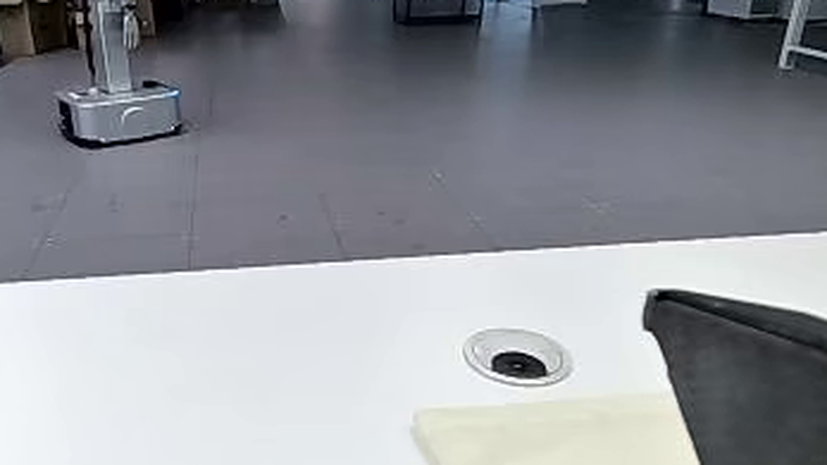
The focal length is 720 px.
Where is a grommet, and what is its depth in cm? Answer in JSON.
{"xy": [525, 358], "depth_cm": 42.9}
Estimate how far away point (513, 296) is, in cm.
49.6
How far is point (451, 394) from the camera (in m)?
0.398
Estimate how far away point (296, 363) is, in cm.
42.4
